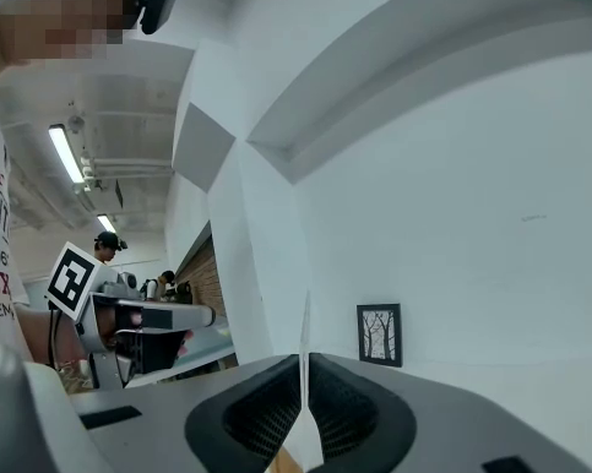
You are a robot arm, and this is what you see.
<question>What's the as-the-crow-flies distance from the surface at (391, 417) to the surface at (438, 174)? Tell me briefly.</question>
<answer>Straight line: 41.5cm.</answer>
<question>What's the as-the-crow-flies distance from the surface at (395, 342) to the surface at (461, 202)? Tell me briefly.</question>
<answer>Straight line: 33.1cm.</answer>
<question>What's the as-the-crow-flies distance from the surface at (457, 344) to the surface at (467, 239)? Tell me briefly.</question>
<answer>Straight line: 21.8cm.</answer>
